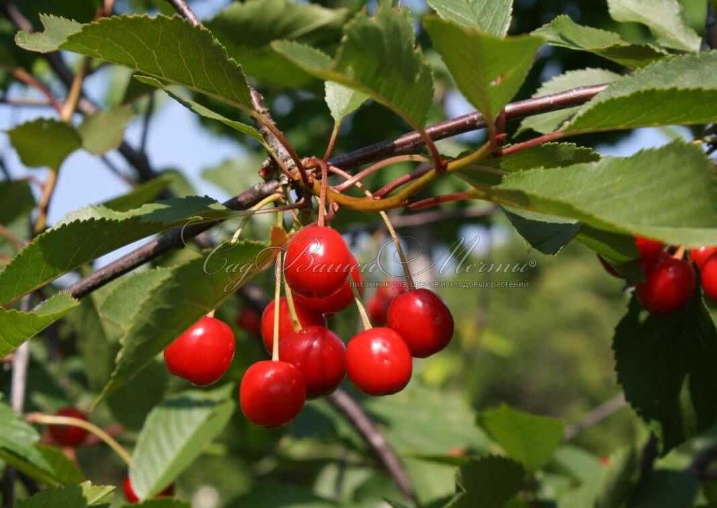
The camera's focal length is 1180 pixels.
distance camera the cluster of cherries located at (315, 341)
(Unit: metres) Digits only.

0.316

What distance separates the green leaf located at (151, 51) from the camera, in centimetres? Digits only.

28.8

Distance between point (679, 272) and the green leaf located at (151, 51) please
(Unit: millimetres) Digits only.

175

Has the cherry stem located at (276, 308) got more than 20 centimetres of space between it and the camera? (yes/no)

yes

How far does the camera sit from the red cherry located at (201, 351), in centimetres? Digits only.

31.7

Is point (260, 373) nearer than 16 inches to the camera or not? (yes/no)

yes

